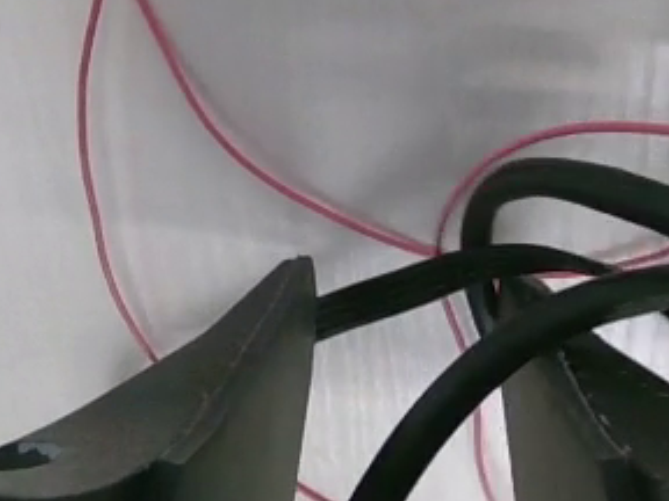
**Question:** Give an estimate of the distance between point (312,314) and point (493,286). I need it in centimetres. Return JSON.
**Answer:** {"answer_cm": 2.9}

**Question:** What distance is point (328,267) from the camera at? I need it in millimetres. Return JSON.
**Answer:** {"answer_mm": 161}

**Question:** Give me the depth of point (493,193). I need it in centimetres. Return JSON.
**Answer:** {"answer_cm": 13.7}

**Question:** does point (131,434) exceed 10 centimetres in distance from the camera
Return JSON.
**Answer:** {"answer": false}

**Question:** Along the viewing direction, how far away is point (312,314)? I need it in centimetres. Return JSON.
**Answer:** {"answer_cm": 14.3}

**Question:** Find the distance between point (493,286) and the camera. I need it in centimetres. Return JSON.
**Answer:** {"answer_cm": 14.4}

